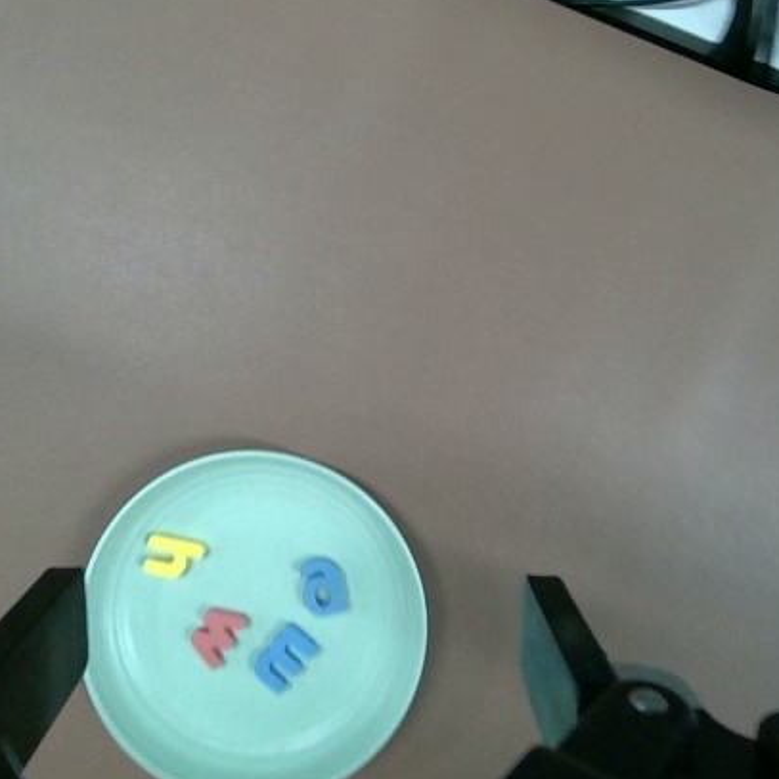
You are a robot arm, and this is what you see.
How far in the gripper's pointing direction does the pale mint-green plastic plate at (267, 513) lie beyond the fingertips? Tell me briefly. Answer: Close to 10.9 in.
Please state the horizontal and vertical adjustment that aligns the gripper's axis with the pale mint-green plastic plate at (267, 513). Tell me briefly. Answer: Go 1.6 in to the left and 2.8 in down.
